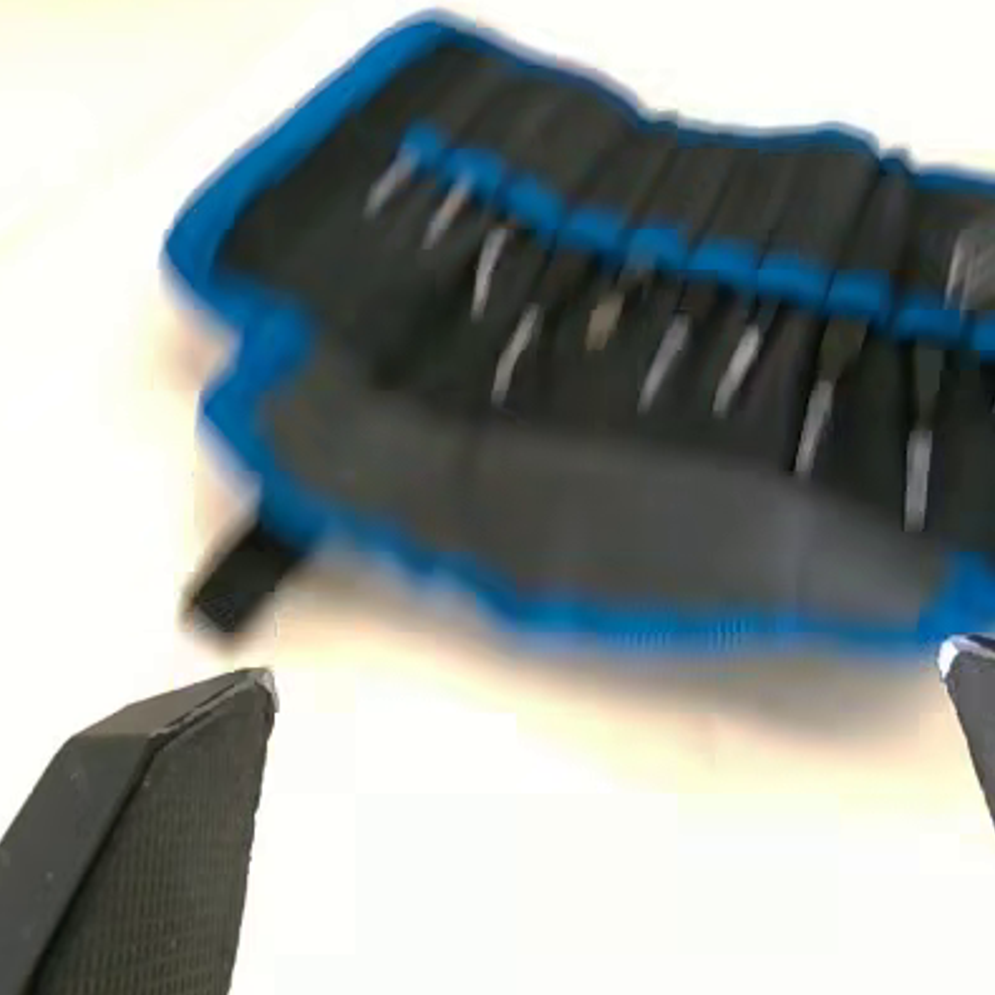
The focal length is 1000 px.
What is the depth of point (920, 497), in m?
0.230
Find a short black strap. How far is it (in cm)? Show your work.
Pixel: (250, 568)
Edges: (203, 621), (275, 537)
Size in the image = √((275 - 203)² + (621 - 537)²) = 111 px
True size ≈ 2.4 cm
Distance from the camera = focal length · true size / size in the image = 1000 · 2.4 / 111 = 21.6 cm
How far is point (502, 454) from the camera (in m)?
0.226
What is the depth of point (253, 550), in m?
0.216
